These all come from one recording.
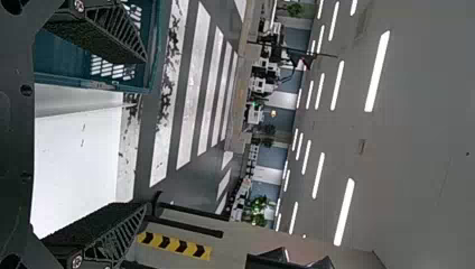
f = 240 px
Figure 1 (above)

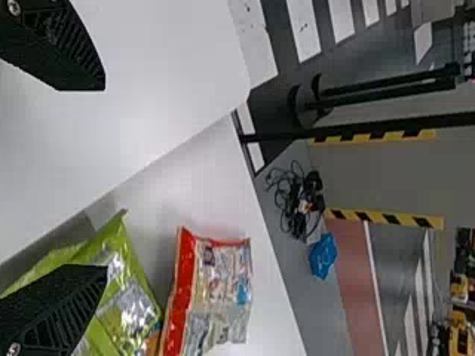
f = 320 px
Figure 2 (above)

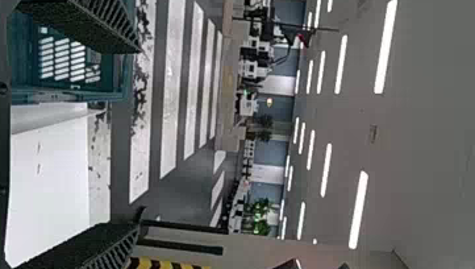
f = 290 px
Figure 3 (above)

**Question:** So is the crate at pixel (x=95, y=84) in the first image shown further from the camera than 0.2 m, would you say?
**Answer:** yes

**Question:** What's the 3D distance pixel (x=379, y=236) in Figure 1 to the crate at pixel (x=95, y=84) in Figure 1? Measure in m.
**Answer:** 3.44 m

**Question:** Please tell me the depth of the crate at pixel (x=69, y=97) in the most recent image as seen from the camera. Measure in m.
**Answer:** 0.35 m

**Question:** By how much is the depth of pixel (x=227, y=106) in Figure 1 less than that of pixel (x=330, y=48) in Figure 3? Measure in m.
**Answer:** 1.17 m

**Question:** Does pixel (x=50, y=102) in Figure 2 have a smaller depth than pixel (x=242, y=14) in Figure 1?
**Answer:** yes

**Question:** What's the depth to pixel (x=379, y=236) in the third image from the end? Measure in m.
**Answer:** 2.90 m

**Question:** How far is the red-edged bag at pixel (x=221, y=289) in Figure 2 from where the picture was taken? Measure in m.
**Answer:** 0.46 m

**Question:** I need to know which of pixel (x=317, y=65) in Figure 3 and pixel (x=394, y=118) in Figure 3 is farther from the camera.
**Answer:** pixel (x=317, y=65) in Figure 3

